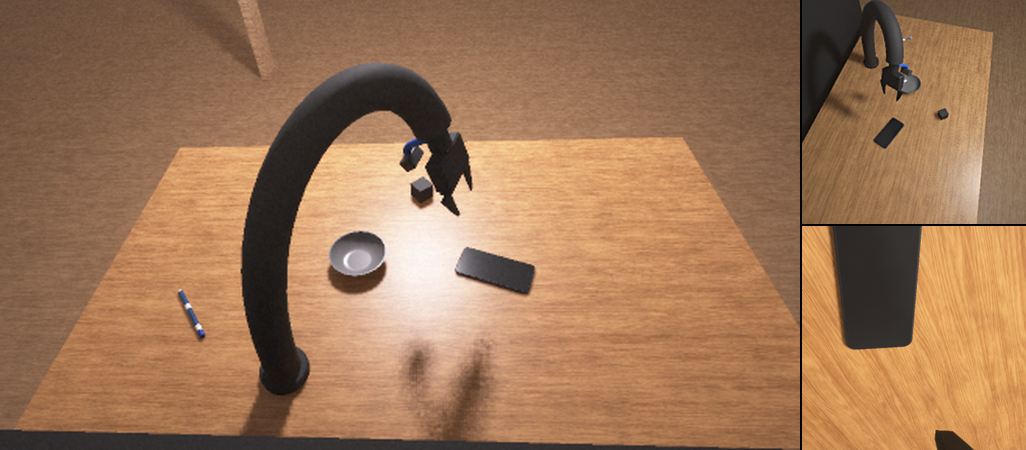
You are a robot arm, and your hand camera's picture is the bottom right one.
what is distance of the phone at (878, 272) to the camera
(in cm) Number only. 28.6
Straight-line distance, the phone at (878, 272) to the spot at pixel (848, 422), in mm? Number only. 261
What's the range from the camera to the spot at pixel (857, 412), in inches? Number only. 17.3
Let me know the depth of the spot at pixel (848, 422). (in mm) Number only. 452
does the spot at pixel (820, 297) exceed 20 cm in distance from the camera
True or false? True.
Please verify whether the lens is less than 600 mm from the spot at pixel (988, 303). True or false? True.
